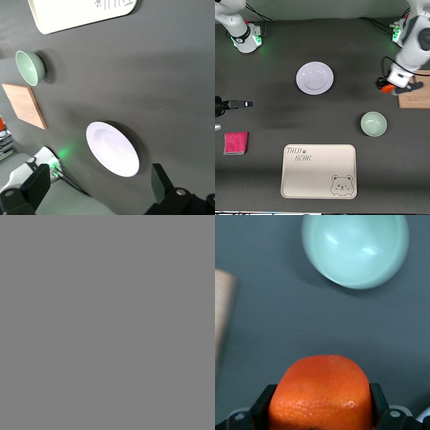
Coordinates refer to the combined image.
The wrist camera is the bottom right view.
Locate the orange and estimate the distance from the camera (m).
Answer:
(321, 399), 0.117 m

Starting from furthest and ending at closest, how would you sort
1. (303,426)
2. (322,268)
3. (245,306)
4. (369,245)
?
(245,306) → (369,245) → (322,268) → (303,426)

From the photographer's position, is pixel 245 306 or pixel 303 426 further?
pixel 245 306

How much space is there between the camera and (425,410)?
1.316 feet

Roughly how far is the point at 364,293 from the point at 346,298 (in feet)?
0.101

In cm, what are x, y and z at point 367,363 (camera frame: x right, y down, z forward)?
(8.2, 7.5, 38.1)

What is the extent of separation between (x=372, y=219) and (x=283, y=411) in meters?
0.300

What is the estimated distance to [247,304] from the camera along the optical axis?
1.176ft

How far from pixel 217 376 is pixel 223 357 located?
0.122ft

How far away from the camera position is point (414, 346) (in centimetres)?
37.5

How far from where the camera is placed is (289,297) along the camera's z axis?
1.169ft

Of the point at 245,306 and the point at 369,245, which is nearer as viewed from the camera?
the point at 369,245

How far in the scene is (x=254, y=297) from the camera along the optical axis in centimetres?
35.6

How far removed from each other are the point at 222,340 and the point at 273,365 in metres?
0.095

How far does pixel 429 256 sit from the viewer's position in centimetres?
34.1

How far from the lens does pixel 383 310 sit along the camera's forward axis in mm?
360

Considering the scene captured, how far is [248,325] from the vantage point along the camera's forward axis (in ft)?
1.200

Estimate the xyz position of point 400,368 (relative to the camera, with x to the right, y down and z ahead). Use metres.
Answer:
(0.142, 0.084, 0.383)
